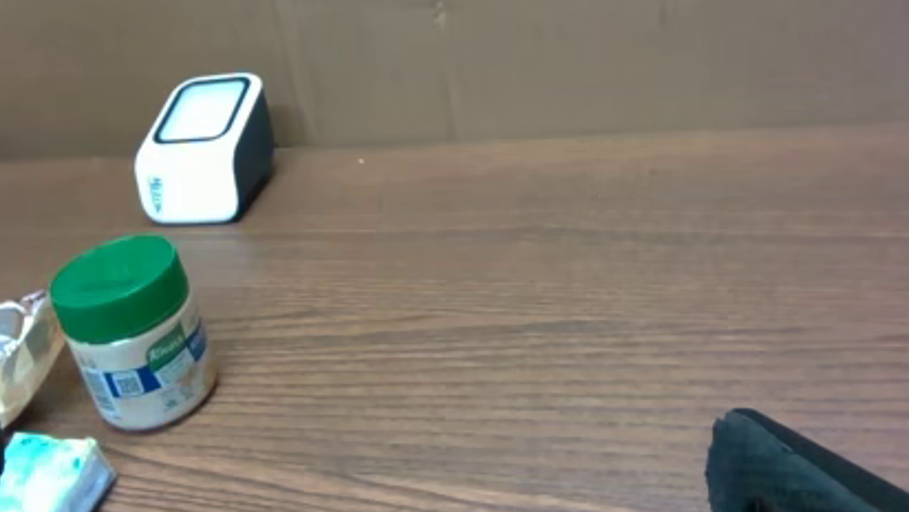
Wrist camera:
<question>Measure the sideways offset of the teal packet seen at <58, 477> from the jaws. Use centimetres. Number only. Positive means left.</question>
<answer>+14.1</answer>
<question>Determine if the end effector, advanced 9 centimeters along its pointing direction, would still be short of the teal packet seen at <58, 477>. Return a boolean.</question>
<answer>True</answer>
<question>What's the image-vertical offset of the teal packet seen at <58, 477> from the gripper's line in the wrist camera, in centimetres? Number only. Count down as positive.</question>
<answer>+18.4</answer>
